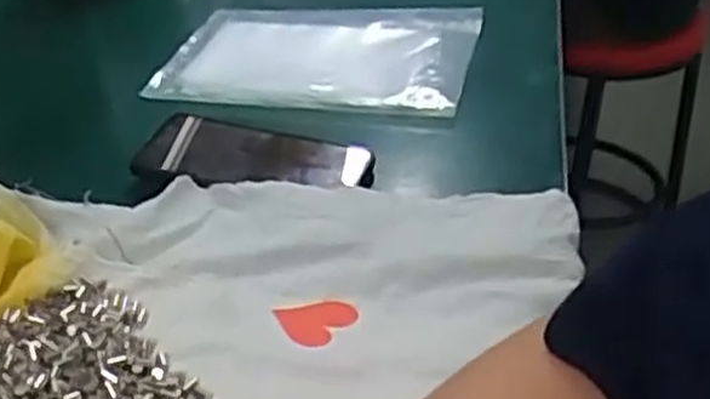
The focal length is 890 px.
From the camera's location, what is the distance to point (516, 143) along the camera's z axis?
0.665 m

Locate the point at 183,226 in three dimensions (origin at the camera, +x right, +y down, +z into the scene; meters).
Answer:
(-0.115, 0.018, 0.588)

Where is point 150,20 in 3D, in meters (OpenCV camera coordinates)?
(-0.238, -0.208, 1.033)

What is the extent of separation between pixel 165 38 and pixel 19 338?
24.95 inches

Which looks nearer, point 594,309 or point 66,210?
point 594,309

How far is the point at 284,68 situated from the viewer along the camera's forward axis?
0.785m

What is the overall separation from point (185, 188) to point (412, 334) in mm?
205

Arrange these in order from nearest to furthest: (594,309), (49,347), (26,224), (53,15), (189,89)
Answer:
(594,309) → (49,347) → (26,224) → (189,89) → (53,15)

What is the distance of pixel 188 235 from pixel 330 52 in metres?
0.289

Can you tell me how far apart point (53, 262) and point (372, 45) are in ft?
1.227

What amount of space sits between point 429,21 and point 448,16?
0.72 inches

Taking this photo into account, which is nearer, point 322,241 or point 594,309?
point 594,309

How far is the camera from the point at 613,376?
0.299m

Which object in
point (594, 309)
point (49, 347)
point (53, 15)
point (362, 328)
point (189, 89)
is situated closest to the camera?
point (594, 309)

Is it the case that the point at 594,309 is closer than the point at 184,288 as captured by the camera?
Yes

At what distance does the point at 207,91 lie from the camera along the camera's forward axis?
0.765m

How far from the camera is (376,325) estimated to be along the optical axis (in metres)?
0.506

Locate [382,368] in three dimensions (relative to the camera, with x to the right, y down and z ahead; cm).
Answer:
(1.4, 9.0, 47.4)

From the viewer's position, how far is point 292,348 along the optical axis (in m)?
0.490

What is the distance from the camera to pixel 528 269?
0.541 metres

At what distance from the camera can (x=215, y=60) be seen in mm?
817

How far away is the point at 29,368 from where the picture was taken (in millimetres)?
442

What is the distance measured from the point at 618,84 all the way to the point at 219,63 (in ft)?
3.041
